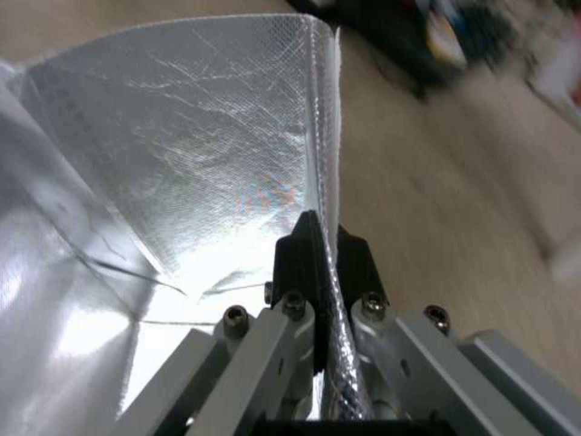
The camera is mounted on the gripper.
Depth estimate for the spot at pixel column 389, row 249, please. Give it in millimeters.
approximately 520 millimeters
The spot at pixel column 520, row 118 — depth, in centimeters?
approximately 91.8 centimeters
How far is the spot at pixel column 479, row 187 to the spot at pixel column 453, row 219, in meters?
approximately 0.146 meters
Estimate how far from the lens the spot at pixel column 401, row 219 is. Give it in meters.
approximately 0.570 meters
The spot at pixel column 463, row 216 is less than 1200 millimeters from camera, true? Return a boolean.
true
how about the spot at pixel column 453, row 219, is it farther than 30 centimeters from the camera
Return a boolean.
true
